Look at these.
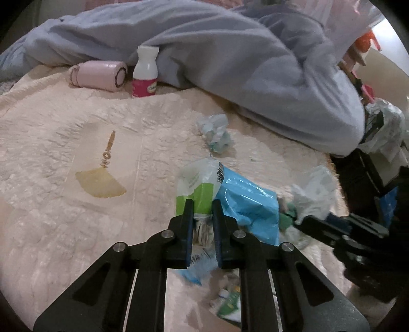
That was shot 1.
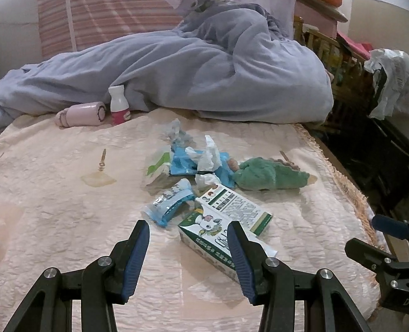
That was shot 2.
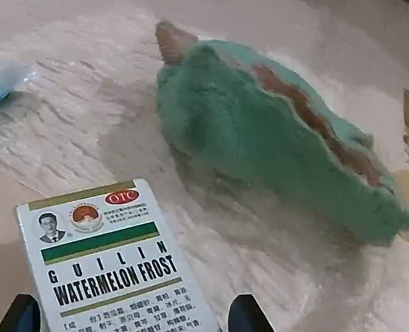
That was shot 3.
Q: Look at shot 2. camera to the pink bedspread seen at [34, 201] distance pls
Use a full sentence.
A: The distance between the lens and the pink bedspread seen at [34, 201] is 0.242 m.
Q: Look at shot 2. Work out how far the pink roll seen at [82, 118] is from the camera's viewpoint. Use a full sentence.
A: In camera coordinates, the pink roll seen at [82, 118] has a depth of 0.412 m.
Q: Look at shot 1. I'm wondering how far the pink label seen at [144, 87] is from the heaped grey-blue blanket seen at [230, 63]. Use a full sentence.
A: A straight line from the heaped grey-blue blanket seen at [230, 63] to the pink label seen at [144, 87] would be 0.157 m long.
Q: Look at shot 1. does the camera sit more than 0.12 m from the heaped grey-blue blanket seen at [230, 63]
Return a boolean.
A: True
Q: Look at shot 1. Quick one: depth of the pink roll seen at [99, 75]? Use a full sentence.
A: The pink roll seen at [99, 75] has a depth from the camera of 0.219 m.
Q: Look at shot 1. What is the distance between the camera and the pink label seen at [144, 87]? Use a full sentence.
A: In camera coordinates, the pink label seen at [144, 87] has a depth of 0.248 m.
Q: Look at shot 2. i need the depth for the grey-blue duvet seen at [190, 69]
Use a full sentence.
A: The range from the camera to the grey-blue duvet seen at [190, 69] is 0.381 m.
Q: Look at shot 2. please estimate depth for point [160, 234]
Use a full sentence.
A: Measured from the camera, point [160, 234] is 0.244 m away.
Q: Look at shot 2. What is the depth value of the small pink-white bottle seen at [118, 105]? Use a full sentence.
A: The camera depth at the small pink-white bottle seen at [118, 105] is 0.416 m.
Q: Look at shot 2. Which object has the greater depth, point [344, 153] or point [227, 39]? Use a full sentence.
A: In terms of distance to the camera, between point [344, 153] and point [227, 39] the larger belongs to point [344, 153].
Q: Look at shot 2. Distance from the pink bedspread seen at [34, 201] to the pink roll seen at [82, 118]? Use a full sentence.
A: The distance separating the pink roll seen at [82, 118] and the pink bedspread seen at [34, 201] is roughly 0.254 m.
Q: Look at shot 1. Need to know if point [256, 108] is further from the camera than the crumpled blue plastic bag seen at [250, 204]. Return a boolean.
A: True
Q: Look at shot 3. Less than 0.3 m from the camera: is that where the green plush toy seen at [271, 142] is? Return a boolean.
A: True
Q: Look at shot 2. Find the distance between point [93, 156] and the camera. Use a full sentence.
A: As far as I can tell, point [93, 156] is 0.349 m from the camera.
